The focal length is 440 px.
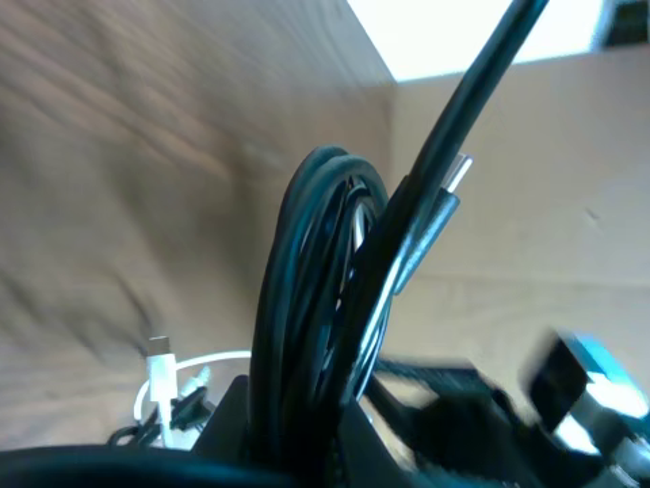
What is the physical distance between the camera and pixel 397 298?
0.910m

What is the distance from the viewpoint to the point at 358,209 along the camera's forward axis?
0.356ft

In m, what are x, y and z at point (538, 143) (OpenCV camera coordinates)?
(0.386, -0.184, 0.827)

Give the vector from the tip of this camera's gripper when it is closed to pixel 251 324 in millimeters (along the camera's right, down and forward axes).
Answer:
(-70, 50, 360)

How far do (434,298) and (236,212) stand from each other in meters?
0.562

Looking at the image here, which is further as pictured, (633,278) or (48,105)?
(633,278)

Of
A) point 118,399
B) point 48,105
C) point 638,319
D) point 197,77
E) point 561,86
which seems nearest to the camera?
point 48,105

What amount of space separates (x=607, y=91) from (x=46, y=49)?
2.830 feet

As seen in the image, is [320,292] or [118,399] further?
[118,399]

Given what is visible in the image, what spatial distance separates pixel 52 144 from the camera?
0.251 meters

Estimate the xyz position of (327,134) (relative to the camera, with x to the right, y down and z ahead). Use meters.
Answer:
(0.001, -0.154, 0.625)

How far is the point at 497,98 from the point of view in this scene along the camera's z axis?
865 millimetres

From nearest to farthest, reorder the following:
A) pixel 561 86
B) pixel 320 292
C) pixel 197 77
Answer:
pixel 320 292 < pixel 197 77 < pixel 561 86

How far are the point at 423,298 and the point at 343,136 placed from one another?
383 mm

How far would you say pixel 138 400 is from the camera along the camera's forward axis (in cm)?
31.5

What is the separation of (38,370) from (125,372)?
6.6 cm

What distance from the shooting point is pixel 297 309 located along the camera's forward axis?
9.0 centimetres

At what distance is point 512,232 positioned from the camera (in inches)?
32.72

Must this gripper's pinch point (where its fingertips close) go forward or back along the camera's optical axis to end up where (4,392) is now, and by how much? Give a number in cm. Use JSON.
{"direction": "forward", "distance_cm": 13.3}

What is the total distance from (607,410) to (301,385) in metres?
0.184

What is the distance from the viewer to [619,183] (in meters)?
0.771

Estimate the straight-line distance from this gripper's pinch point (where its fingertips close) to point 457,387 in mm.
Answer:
203

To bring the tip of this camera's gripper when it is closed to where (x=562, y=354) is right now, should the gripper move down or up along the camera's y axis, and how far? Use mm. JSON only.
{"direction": "down", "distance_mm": 24}

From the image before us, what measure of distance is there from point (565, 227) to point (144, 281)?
0.735 m

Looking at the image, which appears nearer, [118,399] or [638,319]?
[118,399]

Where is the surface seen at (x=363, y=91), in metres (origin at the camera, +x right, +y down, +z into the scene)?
(0.065, -0.262, 0.763)

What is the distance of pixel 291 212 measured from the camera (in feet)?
0.314
